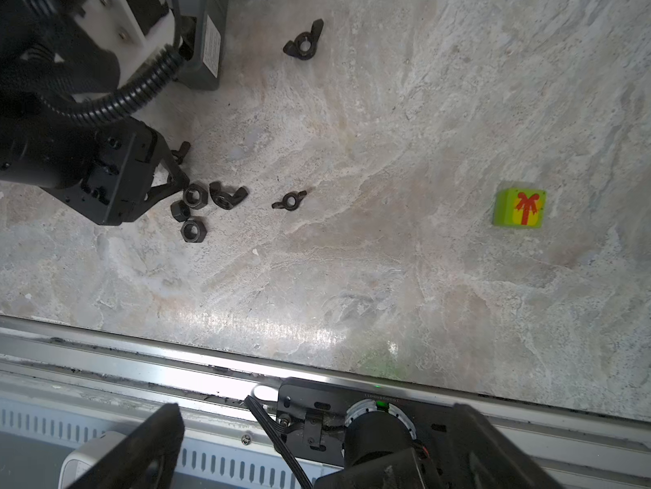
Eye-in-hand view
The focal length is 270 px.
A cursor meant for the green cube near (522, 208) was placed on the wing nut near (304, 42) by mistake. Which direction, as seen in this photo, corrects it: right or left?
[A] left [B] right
B
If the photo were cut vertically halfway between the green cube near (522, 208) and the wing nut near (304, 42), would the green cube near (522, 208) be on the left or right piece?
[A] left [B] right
B
